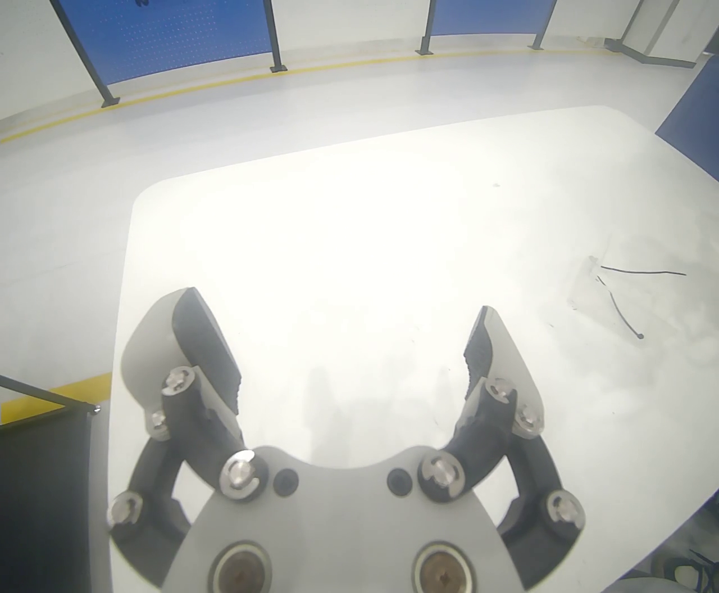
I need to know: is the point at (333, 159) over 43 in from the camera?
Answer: No.
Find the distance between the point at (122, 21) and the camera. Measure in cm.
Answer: Approx. 178 cm.
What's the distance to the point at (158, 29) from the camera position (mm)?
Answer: Approx. 1907 mm.
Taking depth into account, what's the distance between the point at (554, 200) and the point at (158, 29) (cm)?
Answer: Approx. 308 cm.
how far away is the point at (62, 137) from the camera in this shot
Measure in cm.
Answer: Approx. 193 cm.
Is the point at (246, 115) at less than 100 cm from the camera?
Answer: No.
